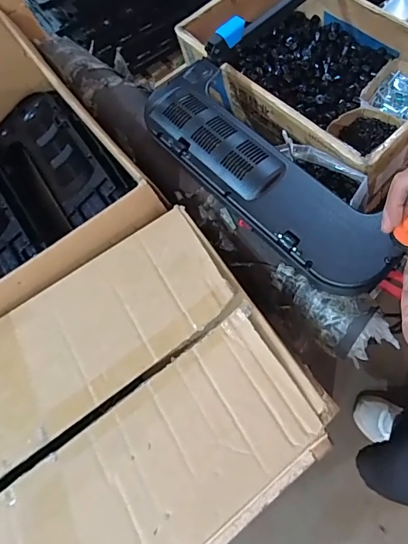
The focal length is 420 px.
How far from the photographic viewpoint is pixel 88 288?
0.608 meters

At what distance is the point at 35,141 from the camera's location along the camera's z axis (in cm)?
92.3

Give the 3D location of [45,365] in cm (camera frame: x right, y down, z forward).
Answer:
(-17.7, 9.4, 60.0)

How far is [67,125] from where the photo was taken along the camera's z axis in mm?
881

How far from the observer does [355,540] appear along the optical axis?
4.114ft

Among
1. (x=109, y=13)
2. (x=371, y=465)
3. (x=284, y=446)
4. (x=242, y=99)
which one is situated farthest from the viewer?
(x=109, y=13)

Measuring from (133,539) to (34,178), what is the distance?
2.134 feet

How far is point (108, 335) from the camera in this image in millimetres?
590

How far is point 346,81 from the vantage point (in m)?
0.832

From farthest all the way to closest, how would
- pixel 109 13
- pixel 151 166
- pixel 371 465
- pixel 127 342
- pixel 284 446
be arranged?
pixel 109 13 > pixel 371 465 > pixel 151 166 > pixel 127 342 > pixel 284 446

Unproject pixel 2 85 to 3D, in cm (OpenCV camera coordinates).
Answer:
(-41.5, -41.4, 93.2)

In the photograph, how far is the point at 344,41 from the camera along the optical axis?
2.764 ft

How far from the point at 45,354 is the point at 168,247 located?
0.617ft

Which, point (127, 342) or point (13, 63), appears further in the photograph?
point (13, 63)

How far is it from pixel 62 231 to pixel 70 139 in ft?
0.628

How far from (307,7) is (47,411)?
3.105 feet

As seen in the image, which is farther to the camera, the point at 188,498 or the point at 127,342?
the point at 127,342

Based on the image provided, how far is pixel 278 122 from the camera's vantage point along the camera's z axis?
29.17 inches

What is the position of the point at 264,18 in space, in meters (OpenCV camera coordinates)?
(0.117, -0.511, 0.739)

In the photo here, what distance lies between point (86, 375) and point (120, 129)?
416mm

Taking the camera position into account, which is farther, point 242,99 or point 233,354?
point 242,99

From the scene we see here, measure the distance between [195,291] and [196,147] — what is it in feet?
0.737

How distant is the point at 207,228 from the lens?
0.648m
